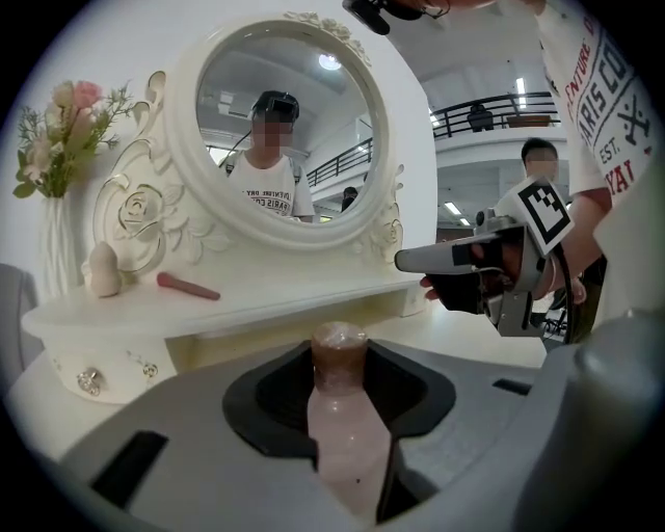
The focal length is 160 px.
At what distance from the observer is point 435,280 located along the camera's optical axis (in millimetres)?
160

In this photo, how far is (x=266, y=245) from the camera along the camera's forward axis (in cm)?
23.5

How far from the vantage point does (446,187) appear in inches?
126.79

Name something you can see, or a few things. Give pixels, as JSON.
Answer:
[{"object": "small pink bottle", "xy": [343, 427]}]

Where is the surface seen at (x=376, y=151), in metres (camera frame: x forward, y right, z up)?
(0.387, 0.124, 0.330)

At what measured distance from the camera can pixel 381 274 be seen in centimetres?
43.0

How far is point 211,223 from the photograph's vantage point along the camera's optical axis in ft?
0.60

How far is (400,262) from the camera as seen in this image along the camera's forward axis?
16.9 cm

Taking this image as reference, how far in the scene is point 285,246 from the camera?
0.25 m

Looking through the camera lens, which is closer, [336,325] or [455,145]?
[336,325]

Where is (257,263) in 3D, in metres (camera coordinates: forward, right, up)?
(0.234, -0.122, 0.003)

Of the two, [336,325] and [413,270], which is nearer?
[336,325]

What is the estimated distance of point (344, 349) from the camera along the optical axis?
8.2 centimetres

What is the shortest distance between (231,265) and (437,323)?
407mm

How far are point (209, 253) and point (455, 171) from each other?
3.70 meters

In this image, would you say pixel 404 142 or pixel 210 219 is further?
pixel 404 142

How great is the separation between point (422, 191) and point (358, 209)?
45.1 centimetres

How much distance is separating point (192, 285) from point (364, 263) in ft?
1.12
